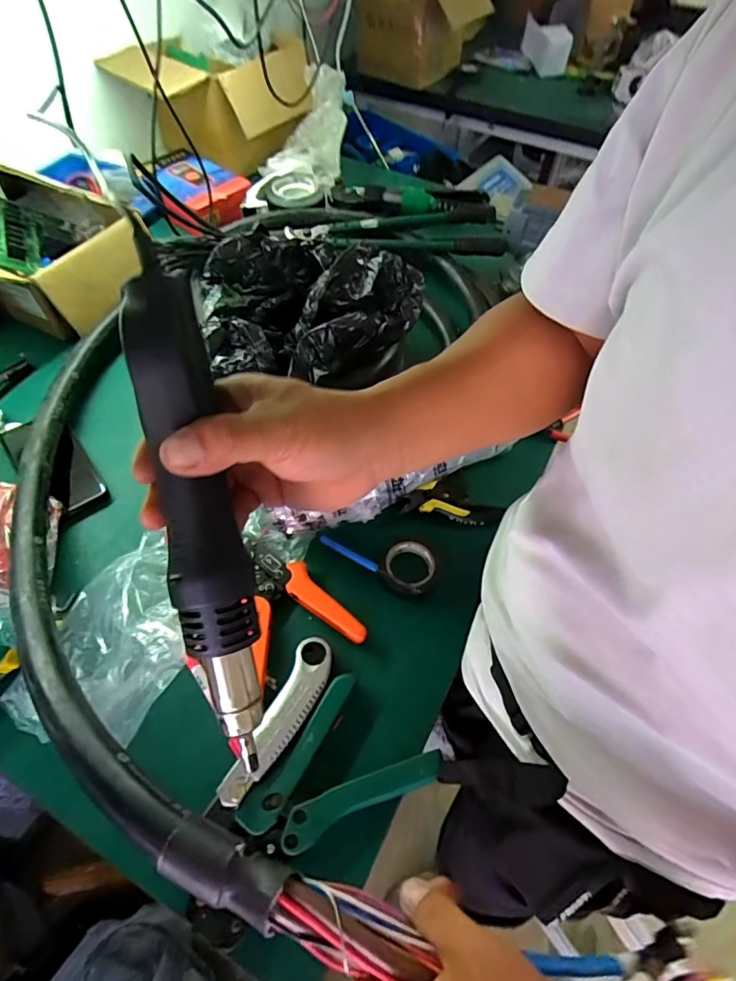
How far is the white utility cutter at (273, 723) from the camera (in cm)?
43.8
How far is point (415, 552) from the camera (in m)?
0.528
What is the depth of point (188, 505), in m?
0.227
